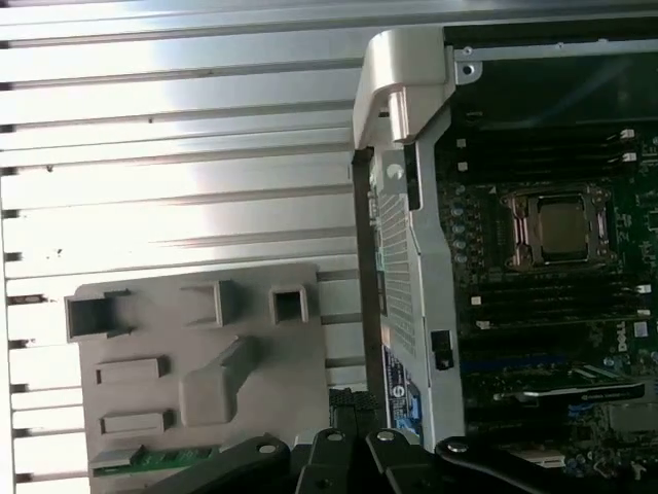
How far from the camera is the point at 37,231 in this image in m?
0.370

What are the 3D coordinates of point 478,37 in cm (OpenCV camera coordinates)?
(8.0, -11.4, 21.3)

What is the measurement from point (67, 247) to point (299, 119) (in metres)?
0.244

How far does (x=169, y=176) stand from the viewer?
14.72 inches

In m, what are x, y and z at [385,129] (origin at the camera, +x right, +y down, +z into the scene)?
(0.039, -0.085, 0.278)

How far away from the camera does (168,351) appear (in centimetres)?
36.1

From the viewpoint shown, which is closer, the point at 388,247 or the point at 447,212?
the point at 388,247

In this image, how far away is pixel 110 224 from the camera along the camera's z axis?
0.371 metres

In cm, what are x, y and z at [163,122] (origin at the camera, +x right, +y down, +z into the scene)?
(-15.2, -12.1, 37.6)

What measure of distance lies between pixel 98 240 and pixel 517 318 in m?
0.384

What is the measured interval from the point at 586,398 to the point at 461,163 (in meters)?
0.202

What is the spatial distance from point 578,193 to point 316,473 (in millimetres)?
363

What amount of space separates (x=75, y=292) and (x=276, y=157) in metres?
0.217

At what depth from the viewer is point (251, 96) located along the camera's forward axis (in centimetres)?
37.8

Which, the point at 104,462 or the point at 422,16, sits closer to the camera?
the point at 104,462

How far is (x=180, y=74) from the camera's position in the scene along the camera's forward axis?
0.381m

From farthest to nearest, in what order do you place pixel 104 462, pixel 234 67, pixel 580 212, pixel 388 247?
pixel 234 67 → pixel 580 212 → pixel 104 462 → pixel 388 247

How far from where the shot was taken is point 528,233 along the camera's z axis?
0.356 meters

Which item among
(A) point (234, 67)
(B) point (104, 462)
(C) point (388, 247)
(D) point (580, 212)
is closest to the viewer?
(C) point (388, 247)

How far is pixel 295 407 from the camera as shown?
1.193ft

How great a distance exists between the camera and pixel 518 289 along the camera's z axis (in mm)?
357

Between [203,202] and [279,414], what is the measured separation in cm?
20.4

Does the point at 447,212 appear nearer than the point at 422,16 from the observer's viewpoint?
Yes
